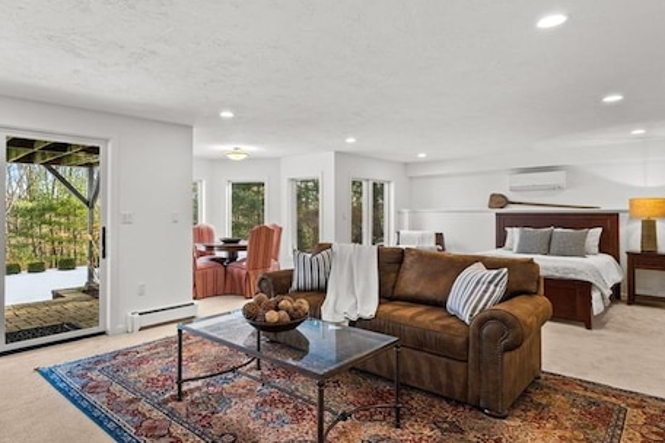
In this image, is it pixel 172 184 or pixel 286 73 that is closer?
pixel 286 73

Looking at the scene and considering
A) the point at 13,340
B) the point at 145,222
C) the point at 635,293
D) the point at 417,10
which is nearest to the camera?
the point at 417,10

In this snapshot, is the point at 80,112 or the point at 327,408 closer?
the point at 327,408

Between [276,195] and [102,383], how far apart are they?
17.9 ft

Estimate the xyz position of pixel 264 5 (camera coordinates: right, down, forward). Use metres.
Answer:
(-0.34, -1.07, 2.05)

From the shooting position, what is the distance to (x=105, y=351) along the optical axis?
362 centimetres

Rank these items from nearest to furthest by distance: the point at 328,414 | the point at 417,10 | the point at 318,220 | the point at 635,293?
the point at 417,10 < the point at 328,414 < the point at 635,293 < the point at 318,220

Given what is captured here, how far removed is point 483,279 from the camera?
310 centimetres

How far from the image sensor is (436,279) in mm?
3618

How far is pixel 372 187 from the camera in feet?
27.3

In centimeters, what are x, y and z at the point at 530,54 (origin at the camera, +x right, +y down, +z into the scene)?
(126, -108, 287)

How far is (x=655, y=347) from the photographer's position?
4.26 m

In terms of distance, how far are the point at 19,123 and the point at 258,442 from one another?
335 cm

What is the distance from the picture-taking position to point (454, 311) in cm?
317

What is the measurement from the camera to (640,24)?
2.45 meters

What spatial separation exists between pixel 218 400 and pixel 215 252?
173 inches

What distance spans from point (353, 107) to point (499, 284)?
2.12 metres

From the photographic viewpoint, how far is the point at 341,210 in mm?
7402

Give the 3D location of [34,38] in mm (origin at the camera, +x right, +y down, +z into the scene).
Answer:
(-1753, -1075, 2308)

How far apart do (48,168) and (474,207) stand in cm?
682

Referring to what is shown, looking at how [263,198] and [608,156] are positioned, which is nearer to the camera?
[608,156]

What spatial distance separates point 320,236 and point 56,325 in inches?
175

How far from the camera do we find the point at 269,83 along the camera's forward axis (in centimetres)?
335
